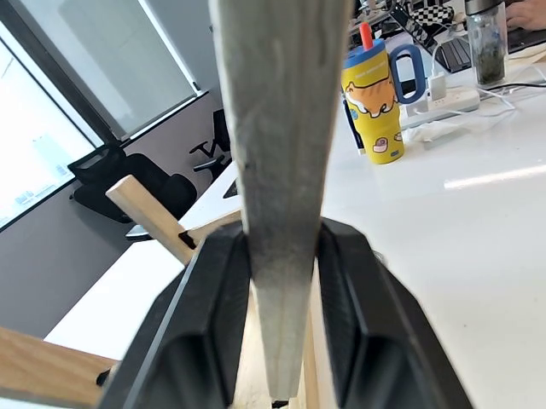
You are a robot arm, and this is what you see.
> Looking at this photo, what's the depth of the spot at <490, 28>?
The spot at <490, 28> lies at roughly 50.7 centimeters from the camera.
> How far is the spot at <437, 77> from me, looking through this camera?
From the look of it, the spot at <437, 77> is 56.1 centimeters from the camera.
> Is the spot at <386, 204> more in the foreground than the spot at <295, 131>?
nope
